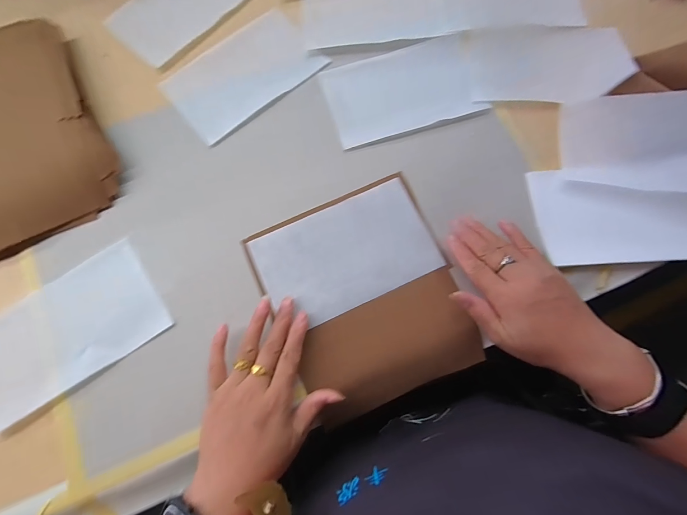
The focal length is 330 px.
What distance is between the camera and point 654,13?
432 millimetres

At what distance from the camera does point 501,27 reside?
41.2 centimetres

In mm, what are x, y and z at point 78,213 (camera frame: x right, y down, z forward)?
(-280, -46, 353)

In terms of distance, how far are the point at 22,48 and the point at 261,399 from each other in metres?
0.474

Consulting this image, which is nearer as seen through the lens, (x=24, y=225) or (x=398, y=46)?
(x=24, y=225)

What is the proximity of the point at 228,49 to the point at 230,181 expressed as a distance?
6.57 inches

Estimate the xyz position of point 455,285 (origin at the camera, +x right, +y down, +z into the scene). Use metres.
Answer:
(0.115, 0.029, 0.343)

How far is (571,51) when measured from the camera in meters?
0.389

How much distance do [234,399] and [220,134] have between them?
29.0cm

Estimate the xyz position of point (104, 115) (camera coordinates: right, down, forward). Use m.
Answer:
(-0.267, -0.159, 0.374)

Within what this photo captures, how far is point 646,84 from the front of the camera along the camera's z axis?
0.364 meters

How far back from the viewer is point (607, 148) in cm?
39.6

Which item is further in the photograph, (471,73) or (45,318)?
(471,73)

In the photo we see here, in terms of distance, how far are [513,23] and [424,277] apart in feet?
1.115

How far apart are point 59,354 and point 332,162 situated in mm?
351

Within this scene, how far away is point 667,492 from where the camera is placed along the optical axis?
0.624 feet

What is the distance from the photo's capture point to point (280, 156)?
0.416 m

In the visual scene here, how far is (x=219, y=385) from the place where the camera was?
29.9cm

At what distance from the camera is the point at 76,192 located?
346 mm

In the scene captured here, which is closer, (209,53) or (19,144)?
(19,144)

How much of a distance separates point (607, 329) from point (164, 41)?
0.569m
